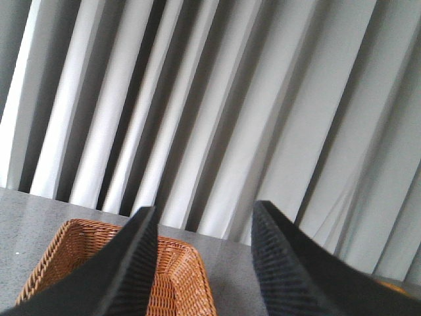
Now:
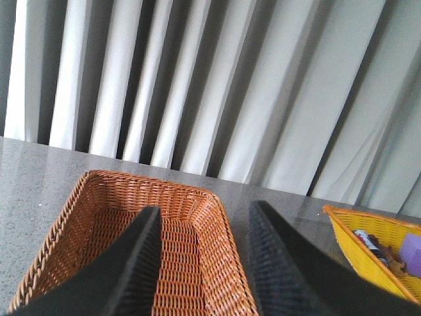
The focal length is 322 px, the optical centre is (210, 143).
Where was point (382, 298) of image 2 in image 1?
on the gripper
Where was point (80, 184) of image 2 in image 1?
[61, 232]
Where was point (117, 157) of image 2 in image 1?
[97, 208]
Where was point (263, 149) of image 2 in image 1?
[242, 204]
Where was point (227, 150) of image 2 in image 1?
[207, 204]
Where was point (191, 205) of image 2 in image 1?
[170, 258]
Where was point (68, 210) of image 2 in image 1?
[48, 258]
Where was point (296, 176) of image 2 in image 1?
hidden
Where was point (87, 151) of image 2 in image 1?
[67, 201]
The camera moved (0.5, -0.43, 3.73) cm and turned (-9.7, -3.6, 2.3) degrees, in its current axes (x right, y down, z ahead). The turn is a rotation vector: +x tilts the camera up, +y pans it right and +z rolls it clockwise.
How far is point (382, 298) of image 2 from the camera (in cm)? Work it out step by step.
Same point in image 1: it moves with the camera, so can't triangulate
Depth by eye ≈ 6.7 cm
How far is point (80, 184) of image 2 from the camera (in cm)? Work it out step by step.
Same point in image 1: (61, 232)
Lens distortion: small
Without the rotation = (61, 232) rotated by (9.7, 3.6, -2.3) degrees = (92, 179)
Shift in x = 92 − 80 = 12 px
Pixels from centre = 92 − 210 = -118 px
Depth = (focal length × move right − pixels from centre × move ahead) / shift = (322 × 0.5 − (-118) × 3.73) / 12 = (161 − (-440.14)) / 12 = 601.14 / 12 = 50.1 cm
